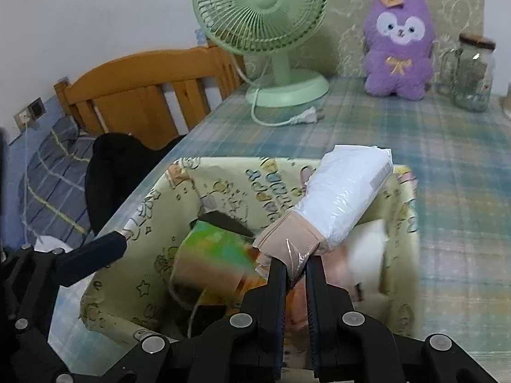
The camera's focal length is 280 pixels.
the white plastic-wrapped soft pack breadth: 3.4 cm
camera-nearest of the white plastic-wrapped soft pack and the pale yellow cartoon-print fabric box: the white plastic-wrapped soft pack
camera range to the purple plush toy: 42.3 cm
